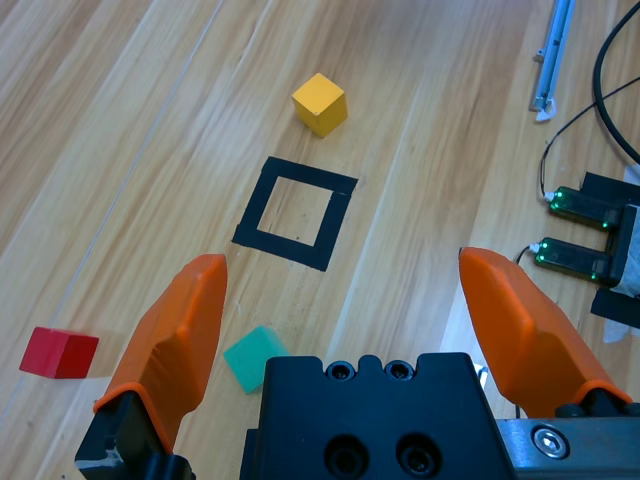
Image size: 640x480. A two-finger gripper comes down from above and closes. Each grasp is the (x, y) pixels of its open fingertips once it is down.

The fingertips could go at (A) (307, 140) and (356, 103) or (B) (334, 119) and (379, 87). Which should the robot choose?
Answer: A

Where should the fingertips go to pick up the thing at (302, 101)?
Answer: [[303, 132], [346, 98]]

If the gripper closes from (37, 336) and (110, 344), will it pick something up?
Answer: Yes

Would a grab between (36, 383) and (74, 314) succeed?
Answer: Yes

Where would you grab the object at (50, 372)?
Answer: [[47, 391], [85, 315]]

